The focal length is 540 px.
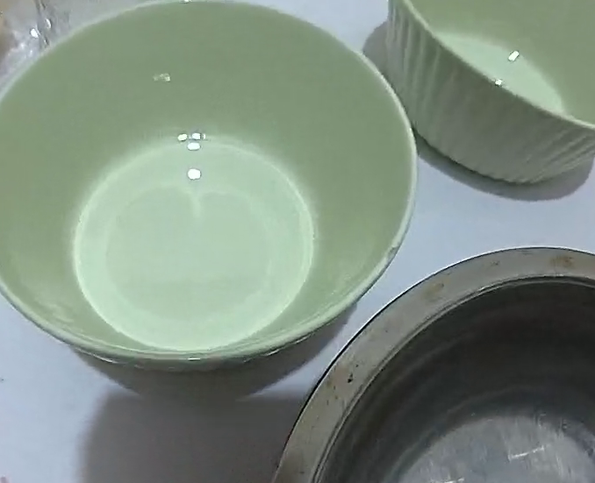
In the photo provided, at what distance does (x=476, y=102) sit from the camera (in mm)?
173

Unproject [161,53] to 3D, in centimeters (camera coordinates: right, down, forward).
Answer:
(-4.4, -6.4, 16.7)

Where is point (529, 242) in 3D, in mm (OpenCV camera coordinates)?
(94, -3, 208)

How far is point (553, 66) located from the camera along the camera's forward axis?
237mm

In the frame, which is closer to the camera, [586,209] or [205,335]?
[205,335]

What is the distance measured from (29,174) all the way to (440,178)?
15.1 centimetres

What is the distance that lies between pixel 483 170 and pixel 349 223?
77 millimetres

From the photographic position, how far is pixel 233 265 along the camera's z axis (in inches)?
7.24

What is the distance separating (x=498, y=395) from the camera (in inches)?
6.38

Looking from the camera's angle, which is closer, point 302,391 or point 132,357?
point 132,357

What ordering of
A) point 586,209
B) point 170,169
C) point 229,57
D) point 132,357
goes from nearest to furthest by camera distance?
1. point 132,357
2. point 229,57
3. point 170,169
4. point 586,209

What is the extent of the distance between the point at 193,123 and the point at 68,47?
0.058m

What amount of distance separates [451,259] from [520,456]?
7.6 centimetres

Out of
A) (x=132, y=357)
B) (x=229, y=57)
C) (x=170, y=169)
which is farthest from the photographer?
(x=170, y=169)

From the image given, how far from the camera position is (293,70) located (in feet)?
0.551

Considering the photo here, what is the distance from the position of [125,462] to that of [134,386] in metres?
0.024

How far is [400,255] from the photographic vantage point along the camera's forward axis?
195 mm

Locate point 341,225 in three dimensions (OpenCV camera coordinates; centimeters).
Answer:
(1.4, -0.5, 16.9)

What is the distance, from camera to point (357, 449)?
0.417ft

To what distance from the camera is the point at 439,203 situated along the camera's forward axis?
20.8 centimetres

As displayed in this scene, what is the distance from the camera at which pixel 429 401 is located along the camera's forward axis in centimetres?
14.9

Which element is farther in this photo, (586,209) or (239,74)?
(586,209)

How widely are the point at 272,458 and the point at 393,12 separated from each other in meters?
0.162
